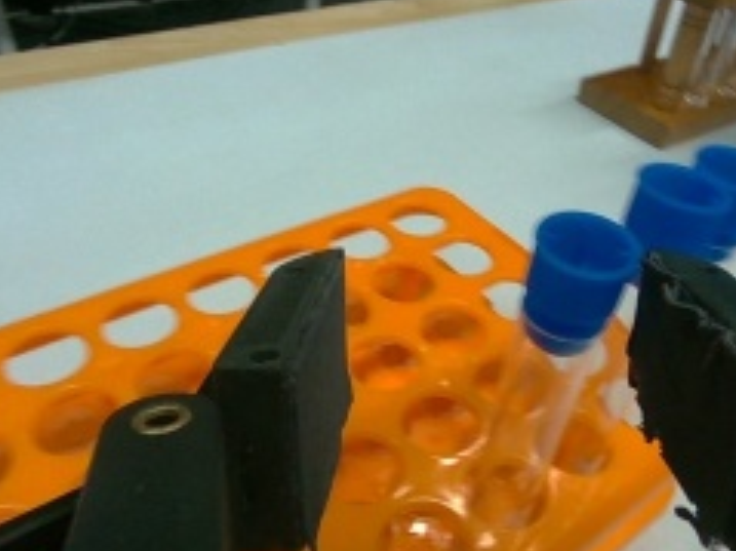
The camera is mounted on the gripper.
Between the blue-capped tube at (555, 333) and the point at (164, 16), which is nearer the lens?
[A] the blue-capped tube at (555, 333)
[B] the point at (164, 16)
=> A
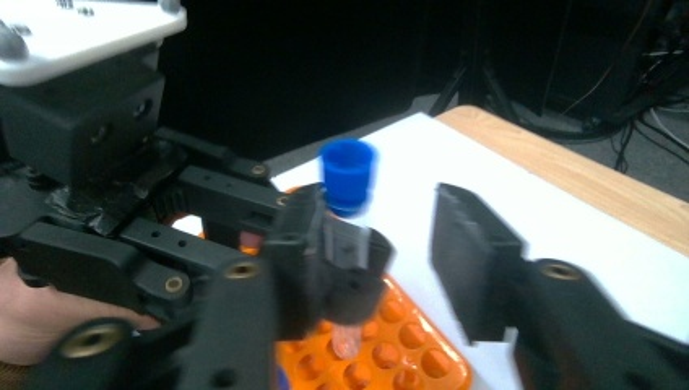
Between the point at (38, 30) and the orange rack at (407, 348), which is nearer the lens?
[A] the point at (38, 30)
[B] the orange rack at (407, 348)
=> A
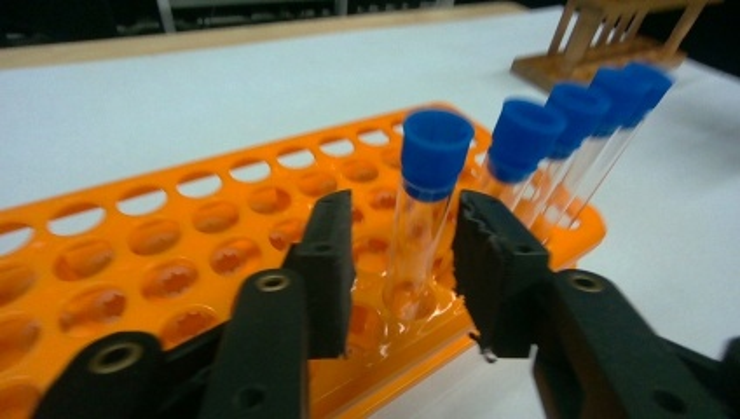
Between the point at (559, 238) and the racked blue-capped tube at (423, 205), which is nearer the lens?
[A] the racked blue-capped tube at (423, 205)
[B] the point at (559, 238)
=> A
